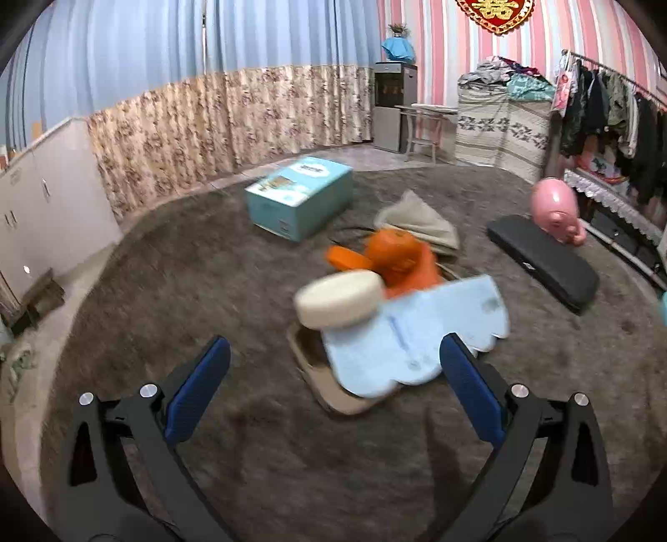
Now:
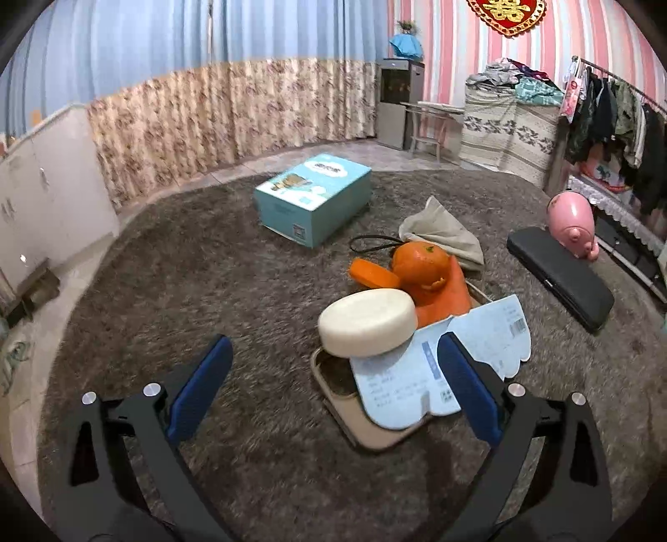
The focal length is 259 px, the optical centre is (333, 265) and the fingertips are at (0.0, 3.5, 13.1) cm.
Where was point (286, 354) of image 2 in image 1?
[269, 331]
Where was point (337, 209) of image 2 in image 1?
[321, 206]
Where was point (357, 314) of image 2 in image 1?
[327, 292]
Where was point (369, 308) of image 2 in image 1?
[338, 286]
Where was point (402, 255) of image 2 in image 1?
[374, 241]
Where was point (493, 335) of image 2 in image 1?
[462, 311]
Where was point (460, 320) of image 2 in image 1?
[427, 297]
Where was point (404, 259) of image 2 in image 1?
[376, 245]
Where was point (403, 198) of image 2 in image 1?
[384, 194]
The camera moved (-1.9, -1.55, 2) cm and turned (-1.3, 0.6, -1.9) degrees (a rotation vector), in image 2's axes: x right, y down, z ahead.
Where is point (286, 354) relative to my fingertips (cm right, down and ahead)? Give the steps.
In image 1: (269, 331)
Lens distortion: small
With the camera's turn undone = (269, 331) rotated by (1.3, -0.6, 1.9) degrees = (264, 323)
Shift in y = 323 - 354 = -31 px
Pixels from centre = 323 - 265 = 58 px
Depth = (focal length × move down - pixels from centre × move ahead) / shift = (259 × (-1.55) - 58 × 2) / (-31) = (-401.45 - 116) / (-31) = -517.45 / (-31) = 16.7 cm
Right of the camera ≈ -3.2 cm
Down from the camera ≈ 6.0 cm
Offset = (right, down, depth) - fingertips = (-3.2, 6.0, 16.7) - (0.0, 3.5, 13.1) = (-3.2, 2.5, 3.6) cm
If I closed now, would that point be between the fingertips? no
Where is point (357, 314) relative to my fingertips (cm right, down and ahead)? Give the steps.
In image 1: (327, 292)
Lens distortion: small
With the camera's turn undone = (327, 292) rotated by (1.3, -0.6, 1.9) degrees = (324, 286)
Shift in x = 324 - 357 = -33 px
Pixels from centre = 324 - 333 = -9 px
Depth = (focal length × move right - pixels from centre × move ahead) / shift = (259 × (-1.9) - (-9) × 2) / (-33) = (-492.1 - (-18)) / (-33) = -474.1 / (-33) = 14.4 cm
Right of the camera = (x - centre x) × depth / focal length = (357 - 333) × 14.4 / 259 = 1.3 cm
Down from the camera = (y - centre y) × depth / focal length = (314 - 265) × 14.4 / 259 = 2.7 cm
Offset = (right, down, depth) - fingertips = (1.3, 2.7, 14.4) - (0.0, 3.5, 13.1) = (1.3, -0.8, 1.3) cm
If I closed now, would that point be between the fingertips? maybe
